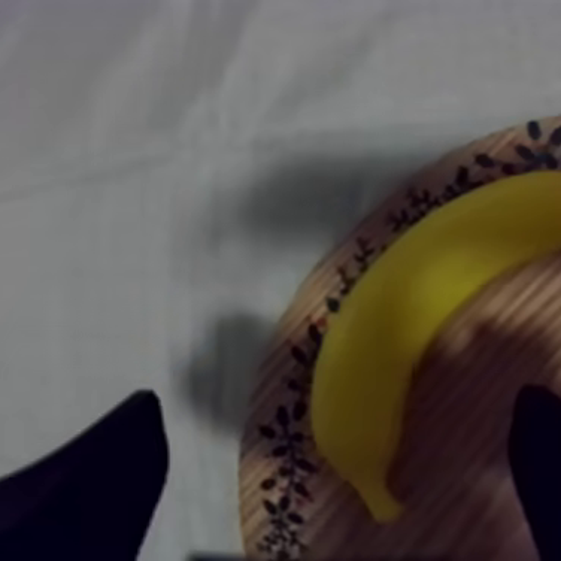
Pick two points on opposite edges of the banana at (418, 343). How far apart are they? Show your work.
Physical span: about 12.9 cm
Opposite edges: (328, 463), (549, 170)
Apparent span = sqrt((549 - 328)^2 + (463 - 170)^2) = 367 px
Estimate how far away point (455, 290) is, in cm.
18.4
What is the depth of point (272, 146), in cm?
25.1
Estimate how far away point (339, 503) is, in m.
0.226
